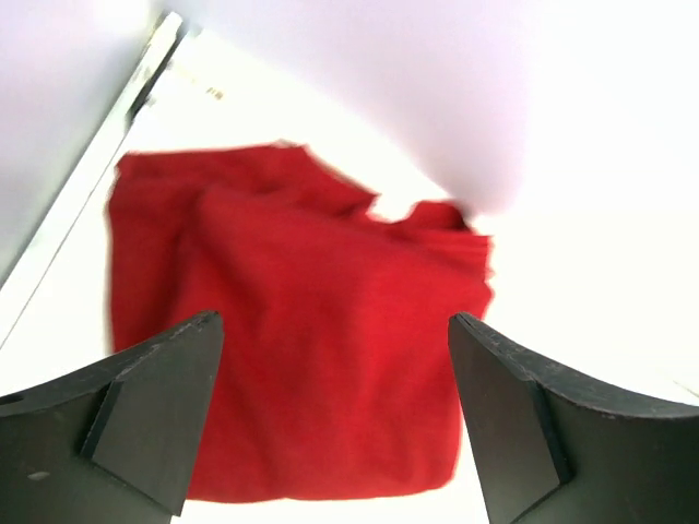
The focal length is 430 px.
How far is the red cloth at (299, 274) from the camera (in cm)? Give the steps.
Real size ~ 22.5 cm
Opposite edges: (296, 148), (305, 498)
Size in pixels = sqrt((305 - 296)**2 + (498 - 148)**2) = 350 px
Distance = focal length * real size / size in pixels = 430 * 22.5 / 350 = 27.6 cm
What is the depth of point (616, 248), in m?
0.32
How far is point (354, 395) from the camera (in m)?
0.26
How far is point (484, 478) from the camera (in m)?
0.11
